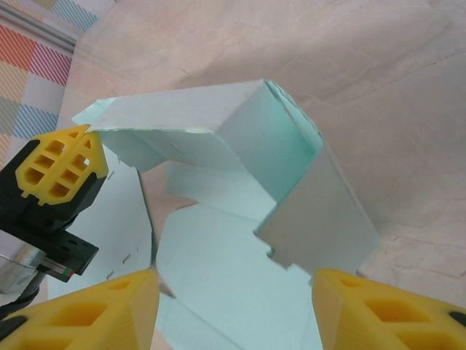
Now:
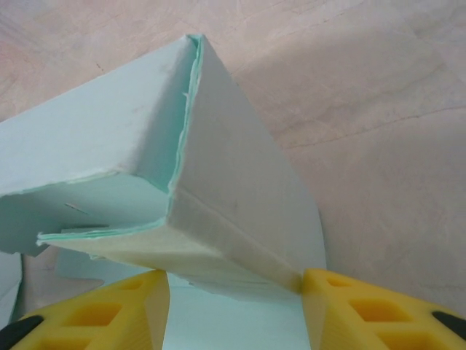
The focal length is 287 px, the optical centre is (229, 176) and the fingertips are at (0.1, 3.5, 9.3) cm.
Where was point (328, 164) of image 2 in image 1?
[371, 108]
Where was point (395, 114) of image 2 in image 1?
[417, 64]
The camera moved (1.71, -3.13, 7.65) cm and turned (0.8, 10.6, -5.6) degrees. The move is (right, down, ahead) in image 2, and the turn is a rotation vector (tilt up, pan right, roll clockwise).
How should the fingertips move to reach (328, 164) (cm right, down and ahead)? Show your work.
Same point in image 1: (371, 108)
Lens distortion: small
Corrected for the turn = (371, 108) rotated by (-0.8, -10.6, 5.6) degrees = (315, 128)
Shift in y = 128 - 164 = -36 px
Pixels from centre = 128 - 176 = -48 px
Depth = (focal length · move down - pixels from centre · move ahead) / shift = (287 · (-3.13) - (-48) · 7.65) / (-36) = (-898.31 - (-367.2)) / (-36) = -531.11 / (-36) = 14.8 cm
Right of the camera = (x - centre x) · depth / focal length = (328 - 229) · 14.8 / 287 = 5.1 cm
Down from the camera = (y - centre y) · depth / focal length = (164 - 176) · 14.8 / 287 = -0.6 cm
Offset = (right, down, depth) - fingertips = (5.1, -0.6, 14.8) - (0.1, 3.5, 9.3) = (5.0, -4.1, 5.5) cm
Would closing now pinch that exact spot? no
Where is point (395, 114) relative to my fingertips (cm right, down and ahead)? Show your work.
Same point in image 1: (417, 64)
Lens distortion: small
Corrected for the turn = (417, 64) rotated by (-0.8, -10.6, 5.6) degrees = (356, 94)
Shift in x = 356 - 395 = -39 px
Pixels from centre = 356 - 229 = 127 px
Depth = (focal length · move right - pixels from centre · move ahead) / shift = (287 · 1.71 - 127 · 7.65) / (-39) = (490.77 - 971.55) / (-39) = -480.78 / (-39) = 12.3 cm
Right of the camera = (x - centre x) · depth / focal length = (395 - 229) · 12.3 / 287 = 7.1 cm
Down from the camera = (y - centre y) · depth / focal length = (114 - 176) · 12.3 / 287 = -2.7 cm
Offset = (right, down, depth) - fingertips = (7.1, -2.7, 12.3) - (0.1, 3.5, 9.3) = (7.0, -6.2, 3.0) cm
Would closing now pinch that exact spot? no
